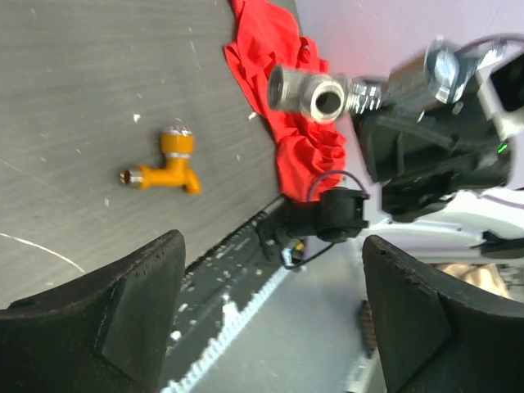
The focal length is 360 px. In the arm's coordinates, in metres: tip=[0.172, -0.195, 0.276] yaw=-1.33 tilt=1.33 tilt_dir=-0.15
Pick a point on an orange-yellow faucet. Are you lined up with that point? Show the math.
Orange-yellow faucet: at (143, 178)
Spot straight below the gripper: (6, 261)
Offset right in the picture ≈ 0.103 m
Offset up in the picture ≈ 0.093 m
Picture right, in the arm's axes = (cos(yaw), sin(yaw)) = (cos(-1.33), sin(-1.33)) = (0.238, -0.971)
Picture up, in the arm's axes = (-sin(yaw), cos(yaw)) = (0.971, 0.238)
Move = offset right × picture right + offset up × picture up = 0.103 × (0.238, -0.971) + 0.093 × (0.971, 0.238) = (0.115, -0.078) m
Goal = tip + move = (0.172, -0.195) + (0.115, -0.078) = (0.287, -0.273) m
Distance to move = √(0.115² + (-0.078)²) = 0.139 m
Lined up (within 0.02 m)? 0.139 ≥ 0.02, so no
